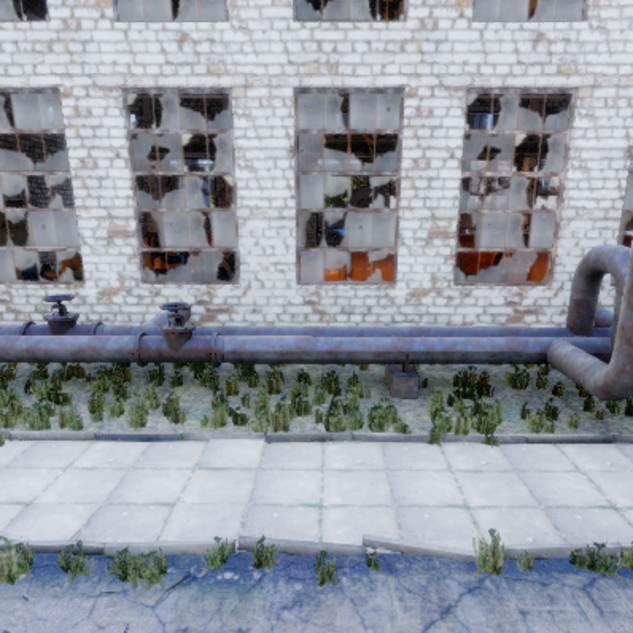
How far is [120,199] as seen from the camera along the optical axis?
1456 centimetres

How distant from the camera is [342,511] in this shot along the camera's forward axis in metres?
6.61

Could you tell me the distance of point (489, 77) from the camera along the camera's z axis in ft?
44.8

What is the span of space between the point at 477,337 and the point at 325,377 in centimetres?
345

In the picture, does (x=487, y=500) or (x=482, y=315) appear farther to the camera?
(x=482, y=315)

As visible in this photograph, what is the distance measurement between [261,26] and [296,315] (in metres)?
7.46

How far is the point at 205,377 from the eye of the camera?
11.5 meters

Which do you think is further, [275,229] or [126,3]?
[126,3]

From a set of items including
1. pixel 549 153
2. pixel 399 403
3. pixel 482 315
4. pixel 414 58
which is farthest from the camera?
pixel 549 153

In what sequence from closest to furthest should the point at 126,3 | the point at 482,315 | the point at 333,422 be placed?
the point at 333,422 → the point at 482,315 → the point at 126,3

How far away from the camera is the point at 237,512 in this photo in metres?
6.52

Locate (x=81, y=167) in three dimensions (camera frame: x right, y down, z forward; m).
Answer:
(-6.36, -3.95, 14.44)

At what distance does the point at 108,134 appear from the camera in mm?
14252

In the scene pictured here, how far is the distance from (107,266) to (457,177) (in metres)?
10.1

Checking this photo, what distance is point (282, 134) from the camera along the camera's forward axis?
1411cm

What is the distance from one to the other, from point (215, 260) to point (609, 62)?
1314 cm

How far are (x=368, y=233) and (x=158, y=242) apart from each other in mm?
12616

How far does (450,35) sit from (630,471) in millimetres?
11248

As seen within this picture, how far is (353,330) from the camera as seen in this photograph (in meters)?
11.7

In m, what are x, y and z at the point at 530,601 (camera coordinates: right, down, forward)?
(2.21, 2.96, 4.95)

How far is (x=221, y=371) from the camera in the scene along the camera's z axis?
41.8ft

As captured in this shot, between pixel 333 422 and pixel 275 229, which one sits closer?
pixel 333 422

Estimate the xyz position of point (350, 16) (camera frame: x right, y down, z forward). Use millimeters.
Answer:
(1428, -12058, 21976)
